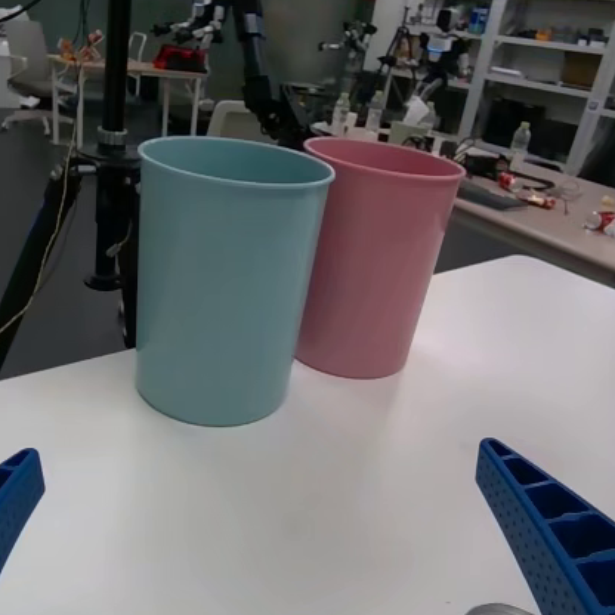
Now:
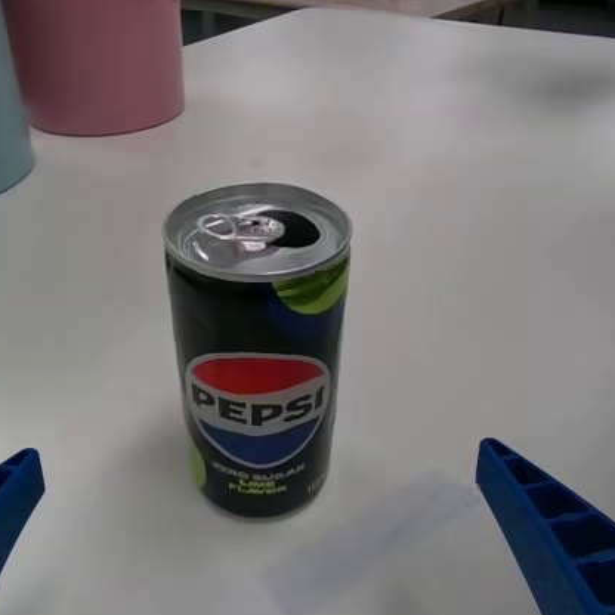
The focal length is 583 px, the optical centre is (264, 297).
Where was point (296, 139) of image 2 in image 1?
[499, 428]
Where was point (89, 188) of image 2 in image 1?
[327, 435]
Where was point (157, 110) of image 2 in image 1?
[386, 365]
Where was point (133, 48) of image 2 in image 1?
[385, 322]
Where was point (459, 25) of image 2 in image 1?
out of view
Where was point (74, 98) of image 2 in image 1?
[327, 345]
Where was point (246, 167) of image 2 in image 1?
[454, 450]
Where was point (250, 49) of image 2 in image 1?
[463, 298]
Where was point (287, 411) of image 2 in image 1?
out of view
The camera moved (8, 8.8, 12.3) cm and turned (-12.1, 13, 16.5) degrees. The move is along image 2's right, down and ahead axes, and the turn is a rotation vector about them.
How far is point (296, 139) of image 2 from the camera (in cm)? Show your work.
In image 1: (499, 428)
Lens distortion: small
With the camera's turn undone = (499, 428) rotated by (12.1, -13, -16.5) degrees = (363, 252)
Disparity in y = 252 − 139 = 113 px
Pixels from centre = 252 − 297 = -45 px
Depth = (focal length × move down − pixels from centre × move ahead) ÷ disparity = (583 × 8.8 − (-45) × 12.3) ÷ 113 = (5130.4 − (-553.5)) ÷ 113 = 5683.9 ÷ 113 = 50.3 cm
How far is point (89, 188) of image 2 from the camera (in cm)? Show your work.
In image 1: (327, 435)
Lens distortion: small
With the camera's turn undone = (327, 435) rotated by (12.1, -13, -16.5) degrees = (214, 306)
Disparity in x = 214 − 89 = 125 px
Pixels from centre = 214 − 264 = -50 px
Depth = (focal length × move right − pixels from centre × move ahead) ÷ disparity = (583 × 8 − (-50) × 12.3) ÷ 125 = (4664 − (-615)) ÷ 125 = 5279 ÷ 125 = 42.2 cm
